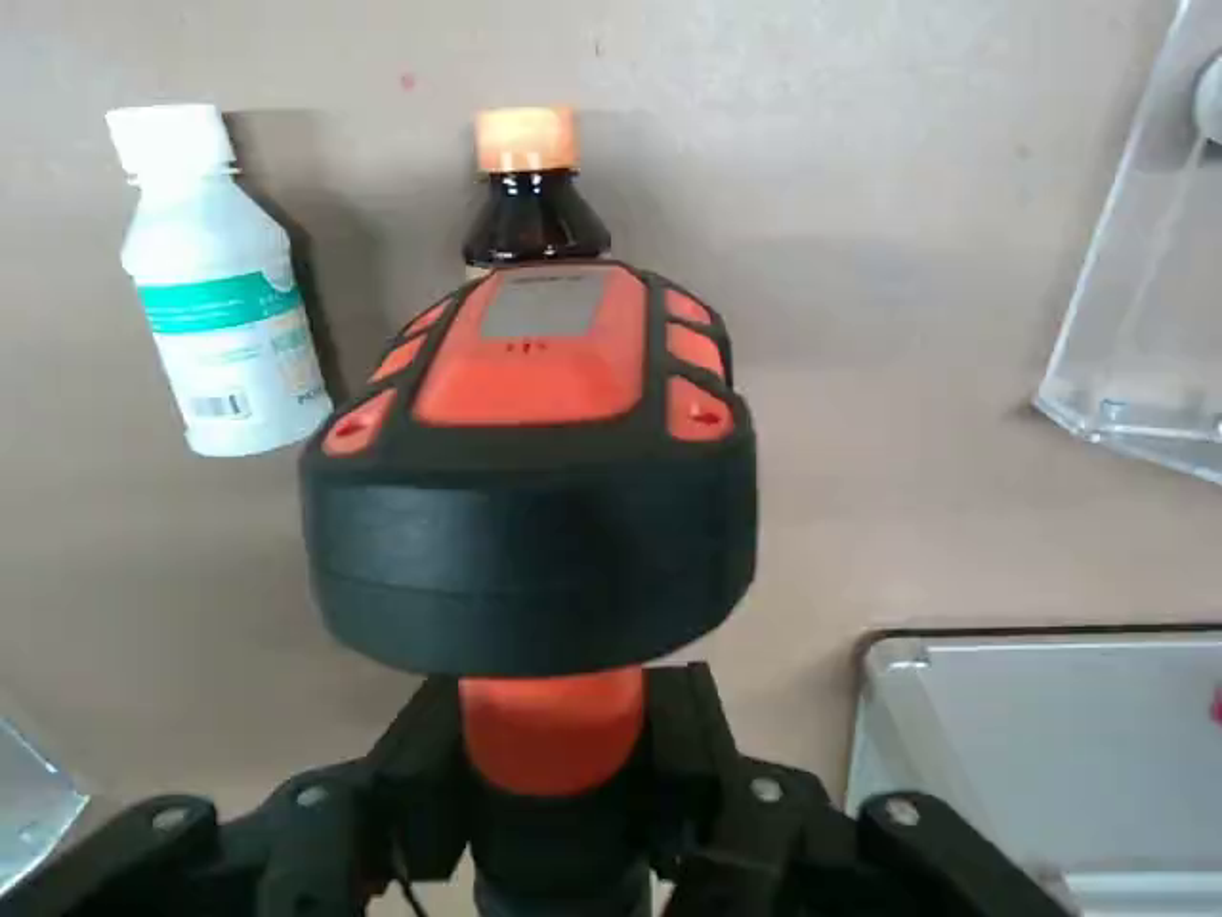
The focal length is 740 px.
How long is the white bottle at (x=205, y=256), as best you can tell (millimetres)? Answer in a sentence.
The actual length of the white bottle at (x=205, y=256) is close to 98 millimetres.

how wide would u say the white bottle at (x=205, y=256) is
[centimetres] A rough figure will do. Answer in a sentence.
The physical width of the white bottle at (x=205, y=256) comes out to 4 centimetres.

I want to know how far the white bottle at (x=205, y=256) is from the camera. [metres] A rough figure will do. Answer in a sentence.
Seen from the camera, the white bottle at (x=205, y=256) lies at a depth of 0.21 metres.

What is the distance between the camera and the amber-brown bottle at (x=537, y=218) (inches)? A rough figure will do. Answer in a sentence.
The z-distance from the camera to the amber-brown bottle at (x=537, y=218) is 8 inches.

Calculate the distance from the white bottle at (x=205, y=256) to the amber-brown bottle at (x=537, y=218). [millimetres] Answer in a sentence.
The amber-brown bottle at (x=537, y=218) lies at a distance from the white bottle at (x=205, y=256) of about 94 millimetres.

